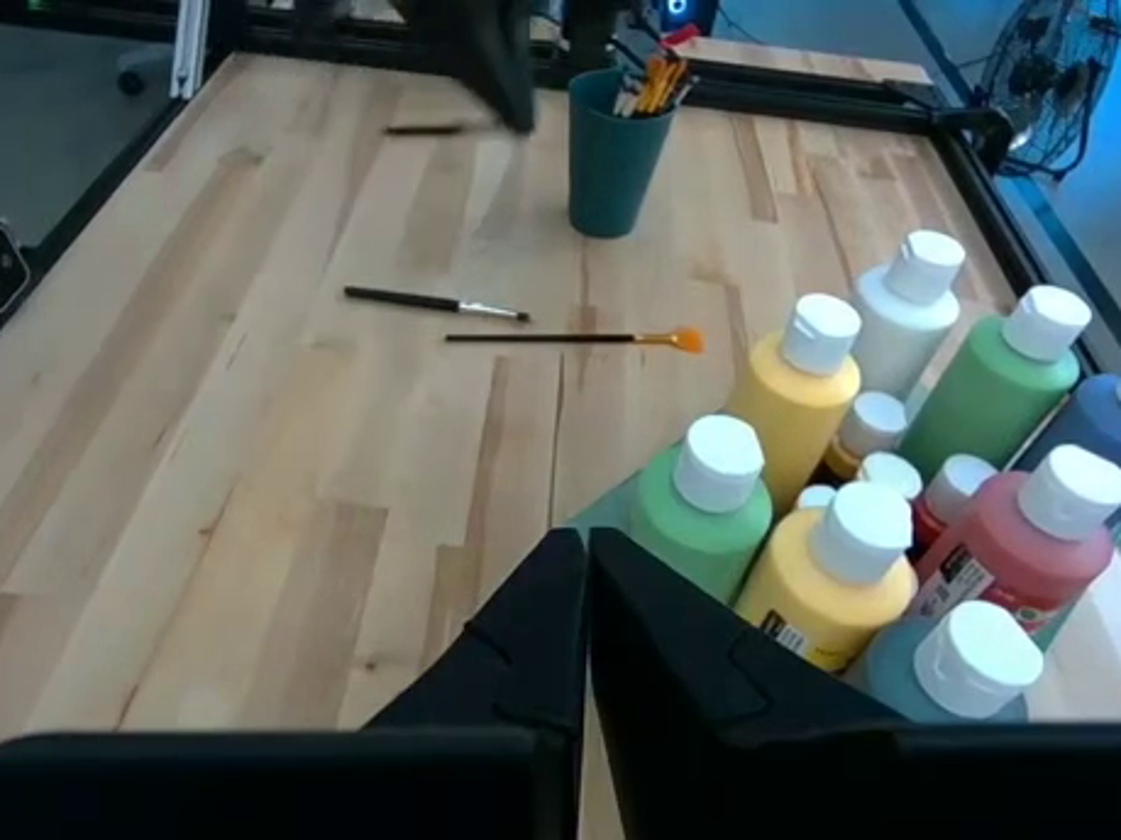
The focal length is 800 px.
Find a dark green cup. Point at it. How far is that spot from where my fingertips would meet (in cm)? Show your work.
Where the fingertips would meet: at (604, 566), depth ≈ 10.9 cm
Dark green cup: at (614, 145), depth ≈ 56.2 cm
Ahead = object depth - fingertip depth = 56.2 - 10.9 = 45.3 cm
Right of the fingertips ≈ 5.1 cm
Down from the fingertips ≈ -22.2 cm
Total distance = √(ahead² + right² + down²) = √(45.3² + 5.1² + (-22.2)²) = 50.7 cm
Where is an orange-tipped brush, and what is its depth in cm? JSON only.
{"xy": [685, 338], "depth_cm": 55.8}
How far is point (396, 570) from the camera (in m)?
0.412
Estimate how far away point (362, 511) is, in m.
0.435
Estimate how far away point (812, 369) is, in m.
0.327
